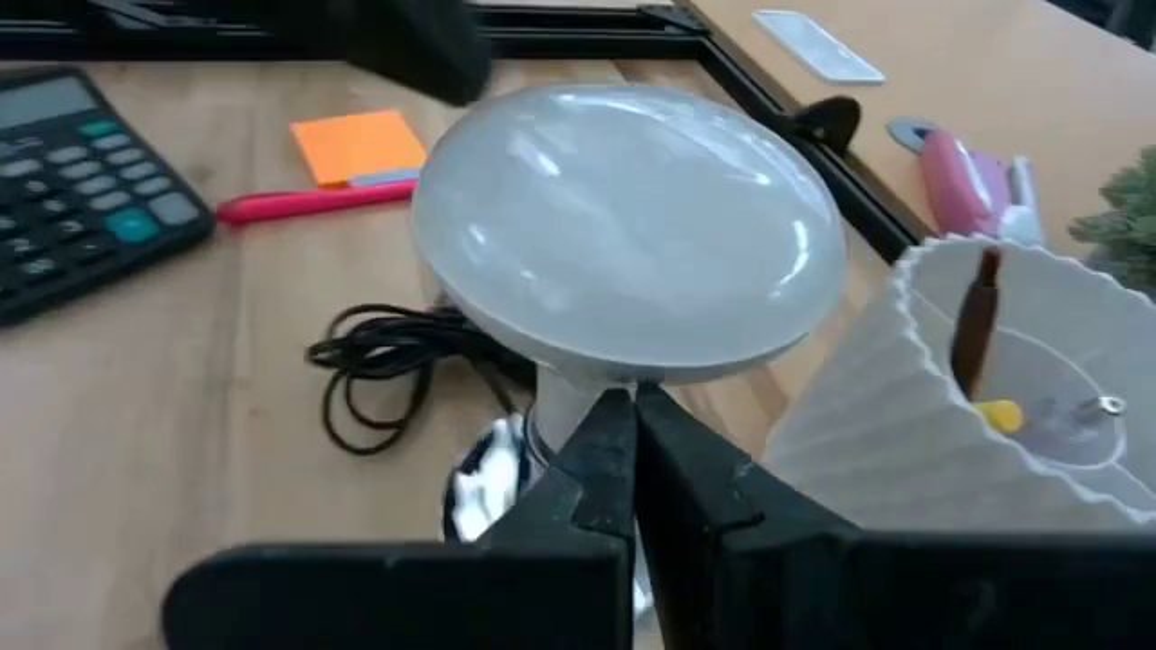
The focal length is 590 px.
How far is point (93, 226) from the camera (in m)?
0.291
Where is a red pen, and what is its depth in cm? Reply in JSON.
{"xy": [266, 206], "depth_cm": 33.4}
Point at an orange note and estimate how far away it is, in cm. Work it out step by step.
Location: (354, 145)
Edge pixels: (306, 156), (415, 140)
Apparent size = √((415 − 306)² + (156 − 140)²) = 110 px
Physical size ≈ 7.1 cm
Depth = focal length × physical size ÷ apparent size = 590 × 7.1 ÷ 110 = 38.1 cm
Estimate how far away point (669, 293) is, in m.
0.112
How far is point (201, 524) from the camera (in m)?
0.223
